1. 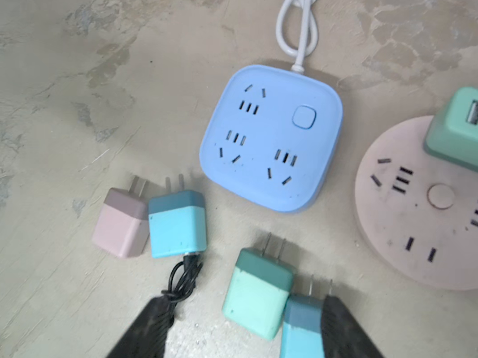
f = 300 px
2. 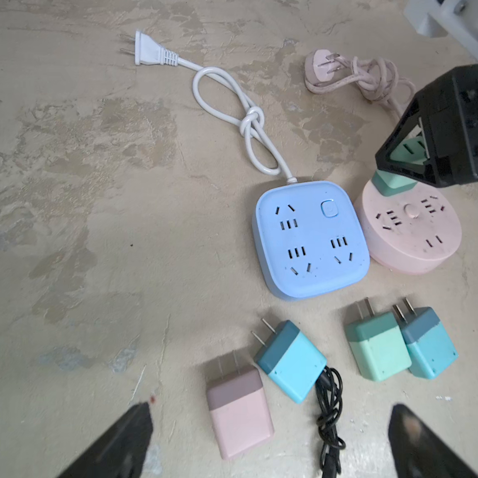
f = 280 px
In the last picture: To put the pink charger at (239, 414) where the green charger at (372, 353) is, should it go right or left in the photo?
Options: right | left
right
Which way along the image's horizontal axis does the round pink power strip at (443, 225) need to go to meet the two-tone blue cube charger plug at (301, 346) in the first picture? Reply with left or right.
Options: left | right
left
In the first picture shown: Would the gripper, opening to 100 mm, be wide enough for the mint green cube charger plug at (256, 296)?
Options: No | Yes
Yes
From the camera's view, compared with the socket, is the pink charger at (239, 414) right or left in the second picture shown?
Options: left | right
left
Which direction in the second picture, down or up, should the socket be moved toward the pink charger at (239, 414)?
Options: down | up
down
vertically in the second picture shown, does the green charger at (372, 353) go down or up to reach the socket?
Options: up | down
up
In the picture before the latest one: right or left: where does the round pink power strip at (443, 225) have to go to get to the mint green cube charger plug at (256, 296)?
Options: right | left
left
